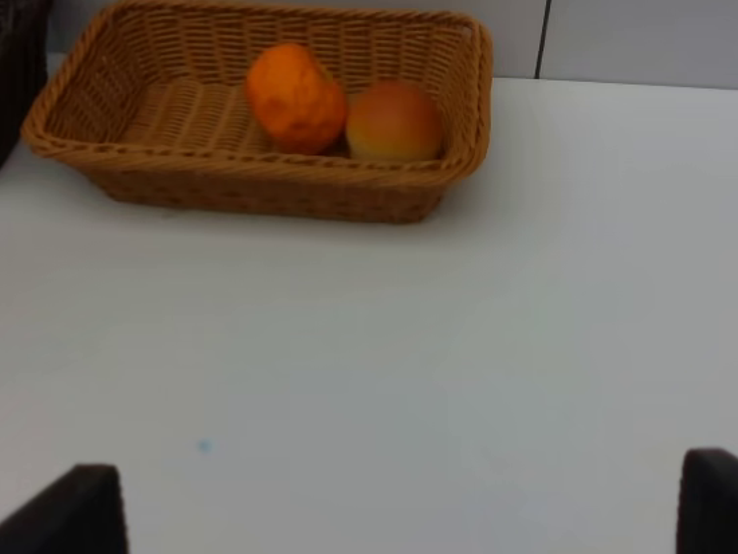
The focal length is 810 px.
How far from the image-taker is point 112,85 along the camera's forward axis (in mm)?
561

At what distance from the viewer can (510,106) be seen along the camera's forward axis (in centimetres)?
58.9

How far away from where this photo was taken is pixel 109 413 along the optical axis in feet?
1.336

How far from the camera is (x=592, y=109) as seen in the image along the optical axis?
585 mm

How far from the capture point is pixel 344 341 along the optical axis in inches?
17.17

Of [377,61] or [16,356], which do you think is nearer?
[16,356]

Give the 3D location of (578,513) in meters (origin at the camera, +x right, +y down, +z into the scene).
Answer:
(0.094, 0.106, 0.362)

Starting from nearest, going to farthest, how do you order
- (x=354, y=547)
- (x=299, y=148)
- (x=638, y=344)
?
(x=354, y=547)
(x=638, y=344)
(x=299, y=148)

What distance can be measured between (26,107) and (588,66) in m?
0.402

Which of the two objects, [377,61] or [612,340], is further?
[377,61]

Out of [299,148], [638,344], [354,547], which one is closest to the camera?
[354,547]

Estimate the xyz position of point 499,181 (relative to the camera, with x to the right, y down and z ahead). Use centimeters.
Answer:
(8.5, -6.2, 52.9)

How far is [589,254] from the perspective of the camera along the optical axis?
1.572ft

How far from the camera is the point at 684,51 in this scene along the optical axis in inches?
23.08

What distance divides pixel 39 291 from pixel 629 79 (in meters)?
0.436

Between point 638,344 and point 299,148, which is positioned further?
point 299,148

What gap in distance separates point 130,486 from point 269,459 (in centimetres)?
6.4

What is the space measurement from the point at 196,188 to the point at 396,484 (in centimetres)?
22.3

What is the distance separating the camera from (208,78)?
0.606 m

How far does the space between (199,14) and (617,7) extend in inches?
11.51

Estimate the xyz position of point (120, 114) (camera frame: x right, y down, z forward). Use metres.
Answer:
(-0.171, -0.112, 0.563)

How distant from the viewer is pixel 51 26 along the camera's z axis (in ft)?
2.124

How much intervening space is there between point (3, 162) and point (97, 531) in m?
0.494
